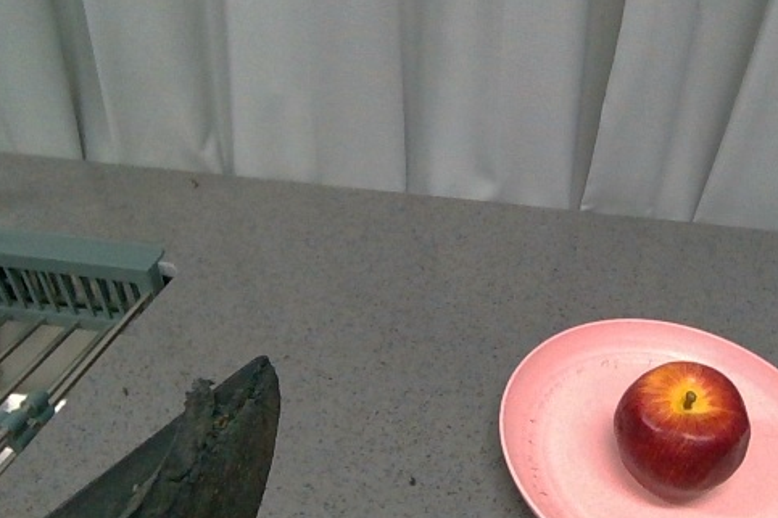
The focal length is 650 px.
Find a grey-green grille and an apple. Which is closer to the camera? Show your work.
Grey-green grille: at (63, 275), depth: about 61.9 cm
Apple: at (683, 428), depth: about 37.4 cm
Comparison: 37.4 < 61.9
Closer to the camera: apple
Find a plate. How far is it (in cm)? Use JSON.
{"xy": [579, 462], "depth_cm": 42.9}
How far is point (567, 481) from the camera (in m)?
0.415
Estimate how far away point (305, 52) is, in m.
0.665
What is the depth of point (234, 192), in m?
0.730
